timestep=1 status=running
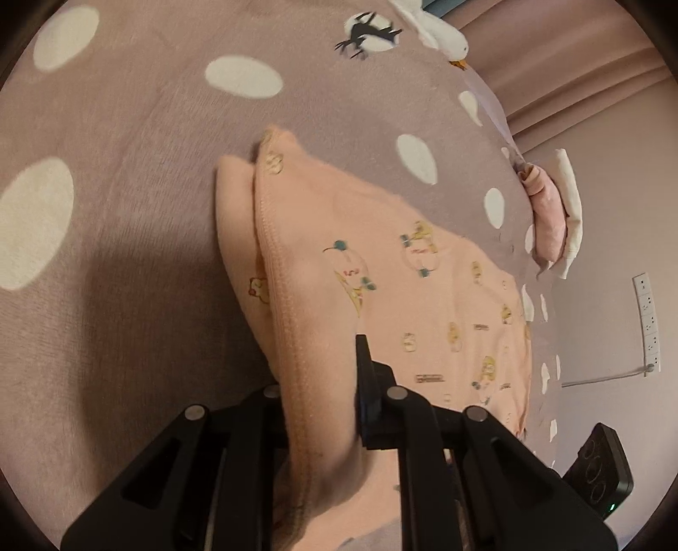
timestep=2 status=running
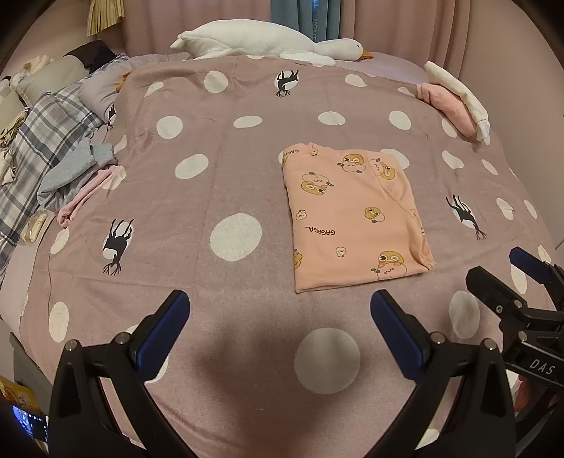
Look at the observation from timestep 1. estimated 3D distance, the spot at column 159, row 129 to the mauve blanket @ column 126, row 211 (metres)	0.06
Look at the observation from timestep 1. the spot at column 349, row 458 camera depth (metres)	0.07
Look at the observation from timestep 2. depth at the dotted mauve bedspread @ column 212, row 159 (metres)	0.37
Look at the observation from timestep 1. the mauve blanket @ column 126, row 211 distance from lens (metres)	0.09
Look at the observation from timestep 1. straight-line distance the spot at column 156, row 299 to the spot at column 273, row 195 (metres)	0.07
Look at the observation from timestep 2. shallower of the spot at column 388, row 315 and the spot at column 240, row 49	spot at column 388, row 315
